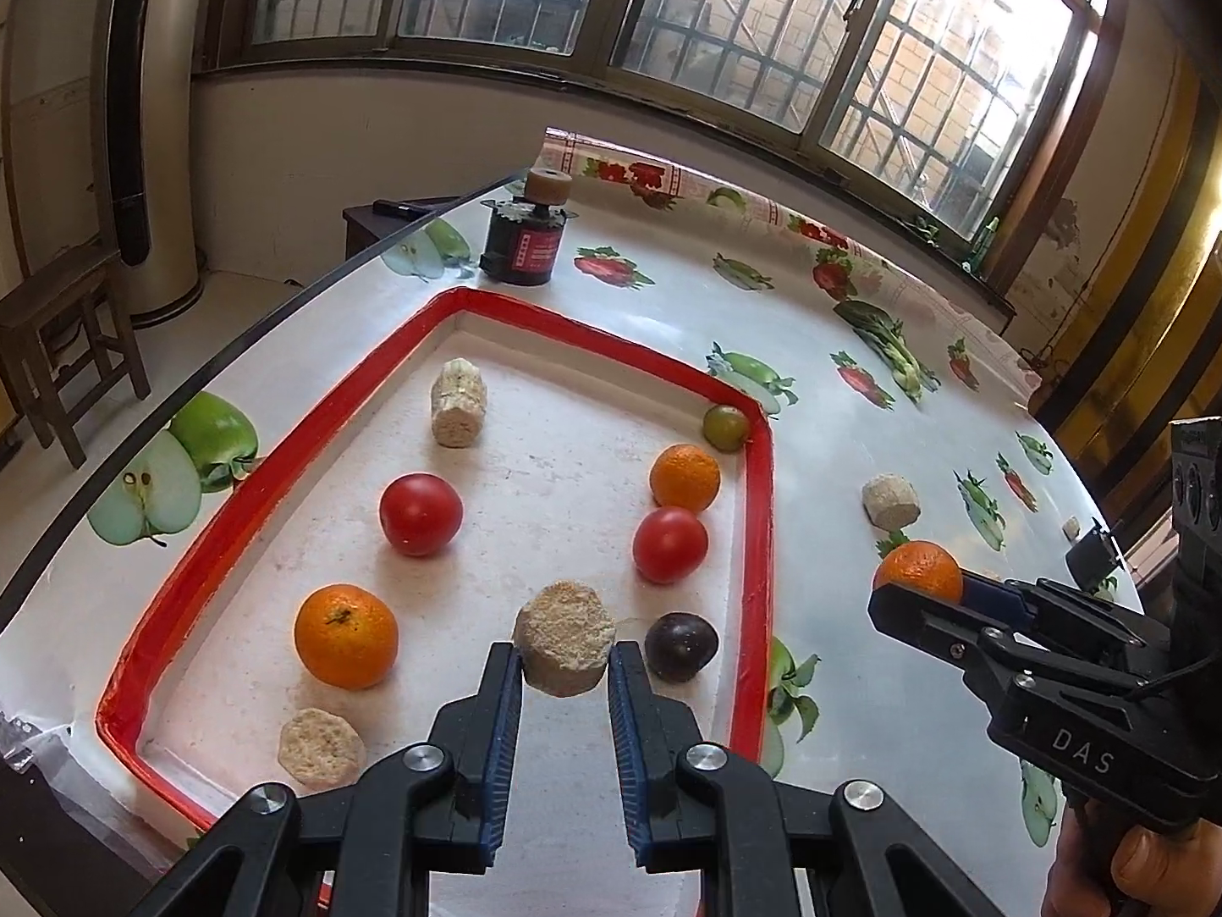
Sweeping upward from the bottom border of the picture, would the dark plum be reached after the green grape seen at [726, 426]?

no

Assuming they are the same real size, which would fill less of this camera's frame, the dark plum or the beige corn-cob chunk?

the dark plum

